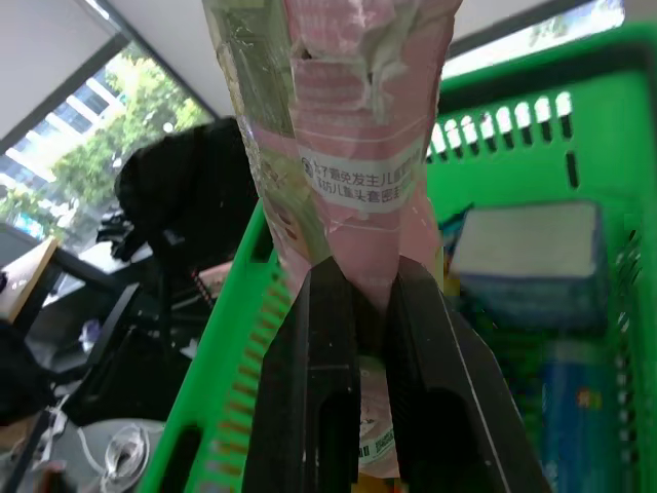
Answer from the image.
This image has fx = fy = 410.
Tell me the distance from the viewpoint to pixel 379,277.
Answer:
7.5 cm
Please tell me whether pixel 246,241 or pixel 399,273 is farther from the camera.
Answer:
pixel 246,241
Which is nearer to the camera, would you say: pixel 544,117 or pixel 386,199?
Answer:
pixel 386,199
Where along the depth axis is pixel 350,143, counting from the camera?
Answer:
6.0 cm
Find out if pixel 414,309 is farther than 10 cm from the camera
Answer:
nope
